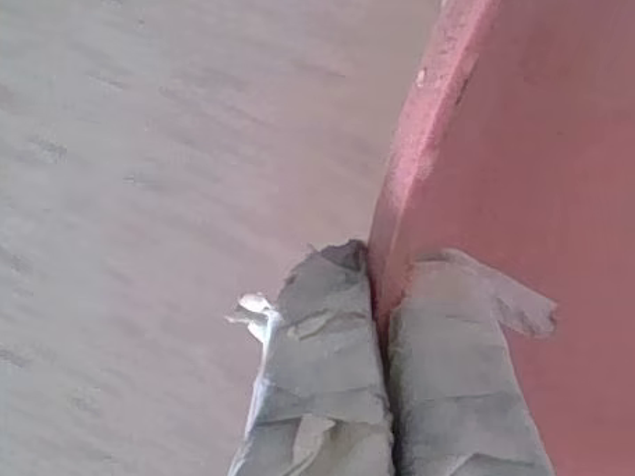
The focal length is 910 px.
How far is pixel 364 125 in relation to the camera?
183 mm

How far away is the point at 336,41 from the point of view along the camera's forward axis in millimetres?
171

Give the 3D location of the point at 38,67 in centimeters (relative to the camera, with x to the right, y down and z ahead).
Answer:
(-5.2, -3.1, 16.8)

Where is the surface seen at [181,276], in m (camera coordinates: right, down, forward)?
(-0.030, 0.009, 0.195)

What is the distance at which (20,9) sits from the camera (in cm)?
16.2

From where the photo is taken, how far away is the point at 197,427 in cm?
21.2

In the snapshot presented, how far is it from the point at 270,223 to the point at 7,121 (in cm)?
5.7

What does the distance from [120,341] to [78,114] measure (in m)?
0.052

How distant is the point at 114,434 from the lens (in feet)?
0.681

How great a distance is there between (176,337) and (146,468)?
0.037 meters

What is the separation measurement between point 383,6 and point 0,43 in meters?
0.069

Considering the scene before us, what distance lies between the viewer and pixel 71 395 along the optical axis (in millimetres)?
200

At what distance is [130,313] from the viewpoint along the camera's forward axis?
0.641 feet

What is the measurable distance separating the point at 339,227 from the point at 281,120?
2.8cm

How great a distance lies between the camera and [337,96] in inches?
7.02

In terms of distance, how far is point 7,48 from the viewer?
165 mm

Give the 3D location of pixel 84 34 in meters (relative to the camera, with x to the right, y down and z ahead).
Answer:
(-0.043, -0.037, 0.167)
